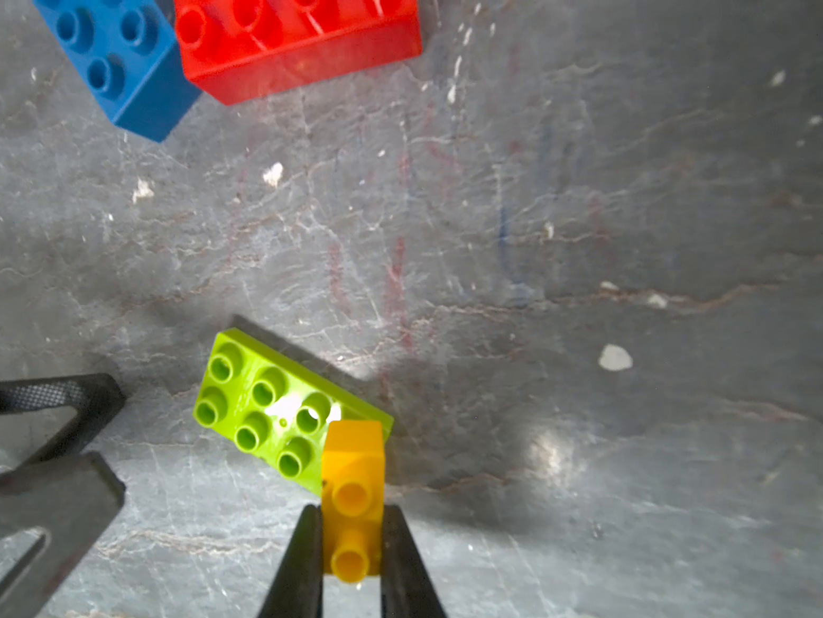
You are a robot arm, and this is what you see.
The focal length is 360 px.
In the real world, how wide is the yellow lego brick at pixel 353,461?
1.5 cm
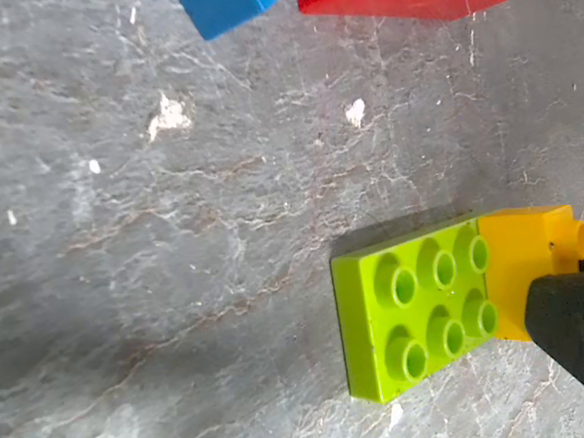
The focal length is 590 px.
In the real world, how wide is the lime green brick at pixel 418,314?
3.1 cm
